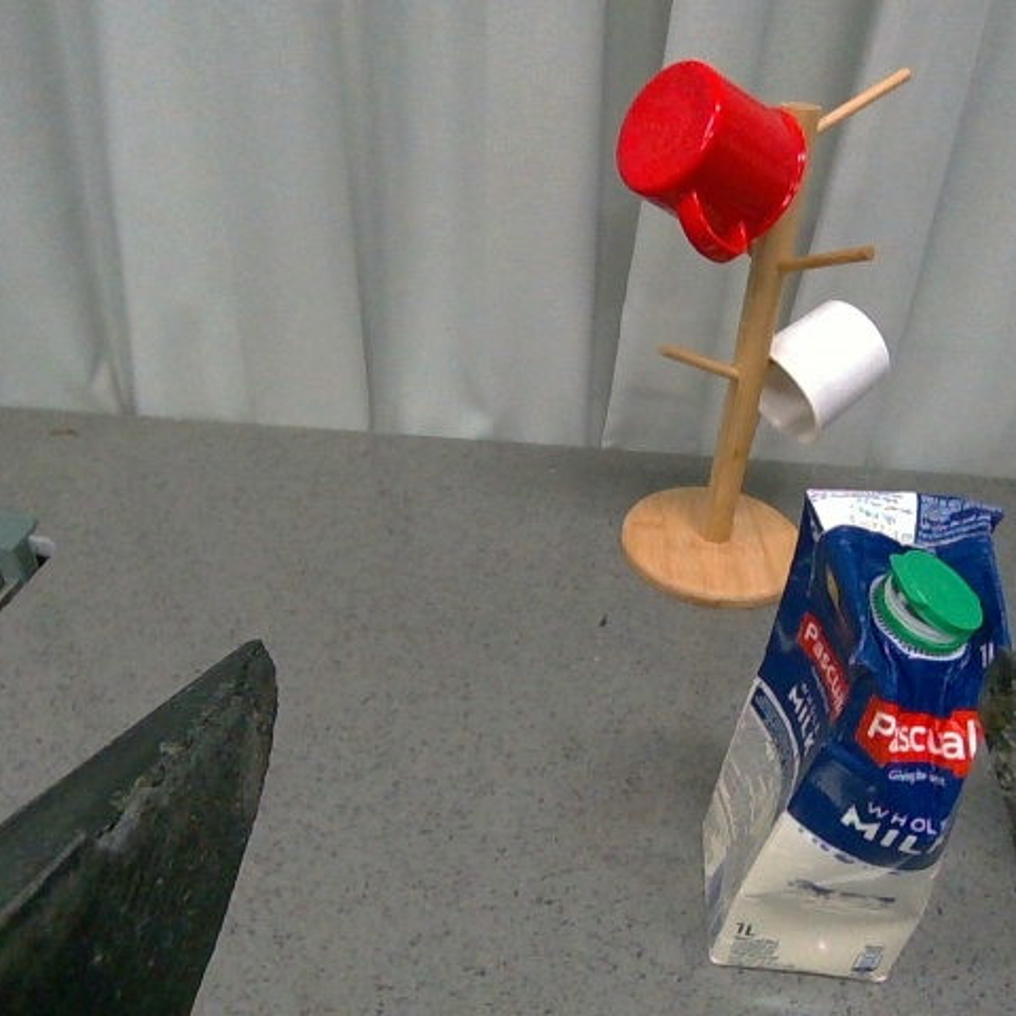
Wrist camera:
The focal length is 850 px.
**Question:** How wide is the red mug seen at <716, 157> where the fingers would close on it? Answer in a sentence.
**Answer:** The breadth of the red mug seen at <716, 157> is about 0.093 m.

**Question:** Tell me how far into the scene the red mug seen at <716, 157> sits, measured from the camera. Answer in a sentence.
**Answer:** Seen from the camera, the red mug seen at <716, 157> lies at a depth of 0.396 m.

